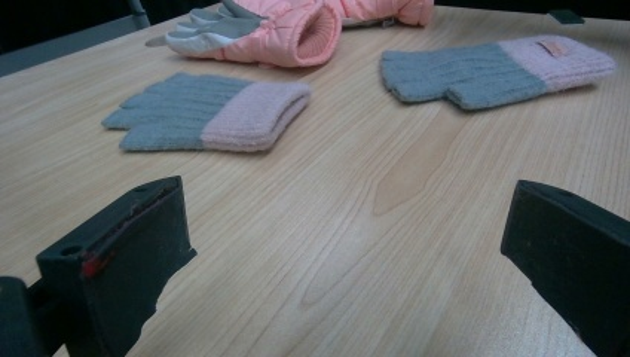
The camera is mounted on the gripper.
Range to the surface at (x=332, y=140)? ~0.220 metres
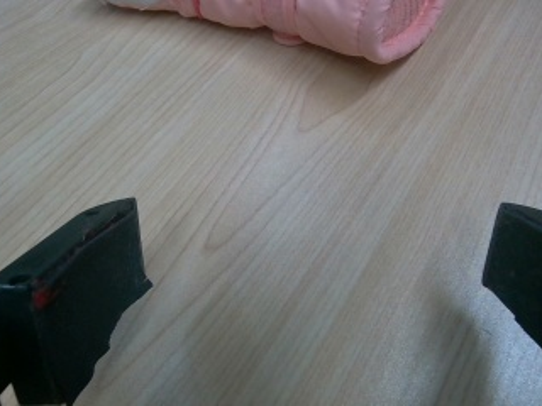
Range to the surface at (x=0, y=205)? ~0.147 metres
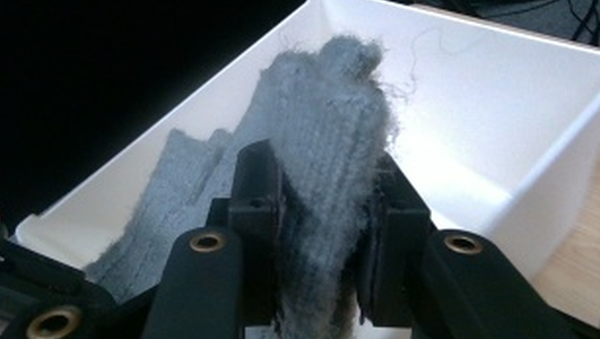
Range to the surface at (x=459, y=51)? ~0.274 metres
